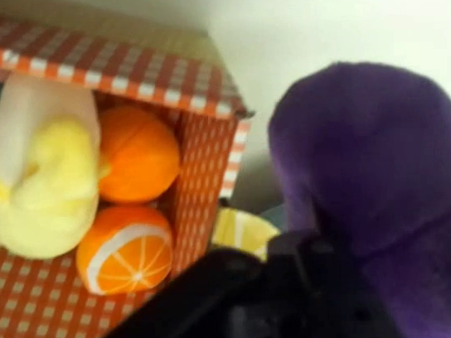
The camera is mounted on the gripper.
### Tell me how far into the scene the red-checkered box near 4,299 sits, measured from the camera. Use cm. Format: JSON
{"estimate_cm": 34.5}

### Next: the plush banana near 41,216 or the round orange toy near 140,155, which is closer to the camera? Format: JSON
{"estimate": "plush banana"}

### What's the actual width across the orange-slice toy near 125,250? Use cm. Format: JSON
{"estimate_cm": 5.1}

